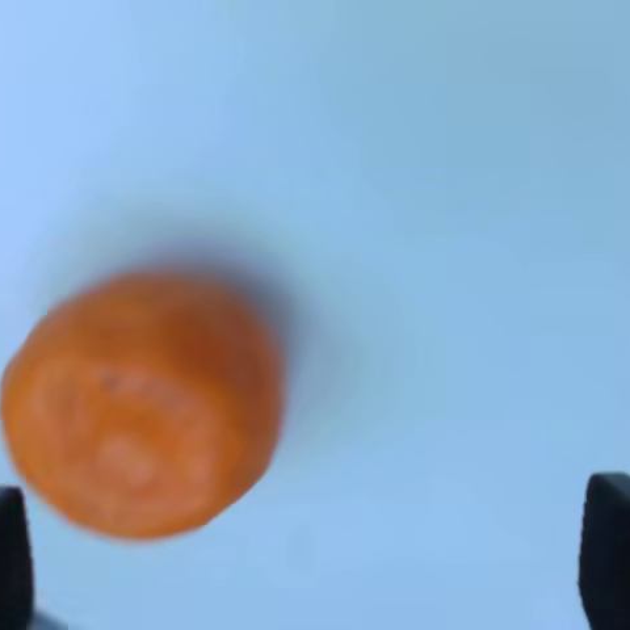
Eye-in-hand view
Estimate depth: the orange near (141,402). Round it.
Answer: approximately 18 centimeters
How far apart sideways are the gripper tips and the orange near (141,402), and in what direction? Round it.
Answer: left 4 centimeters
